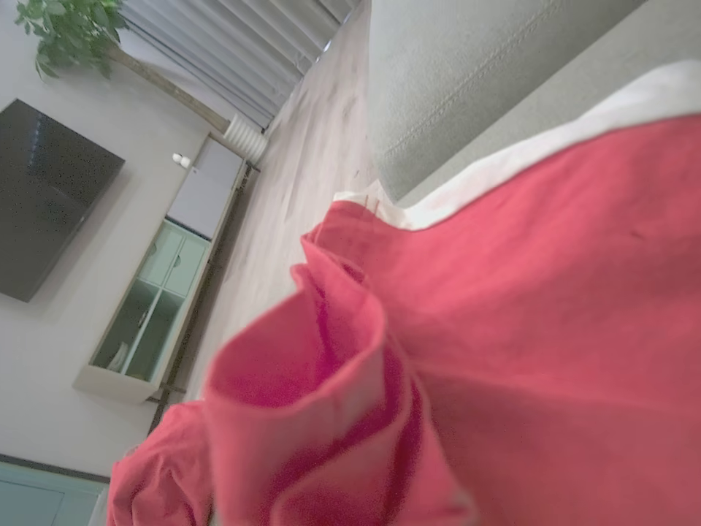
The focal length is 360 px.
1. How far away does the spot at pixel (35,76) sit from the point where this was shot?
About 97.5 inches.
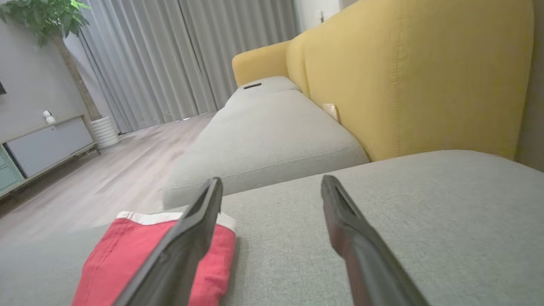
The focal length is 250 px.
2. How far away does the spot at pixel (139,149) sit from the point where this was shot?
About 103.2 inches.
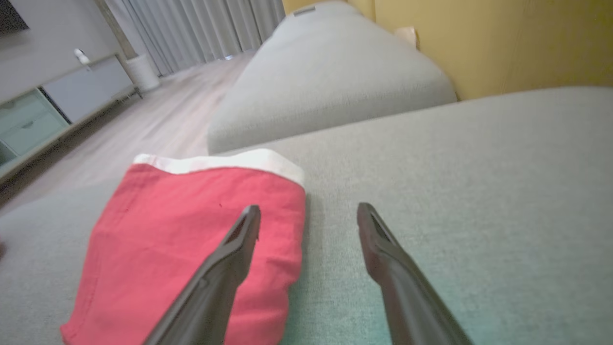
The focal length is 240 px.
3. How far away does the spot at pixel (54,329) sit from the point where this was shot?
About 6.4 inches.
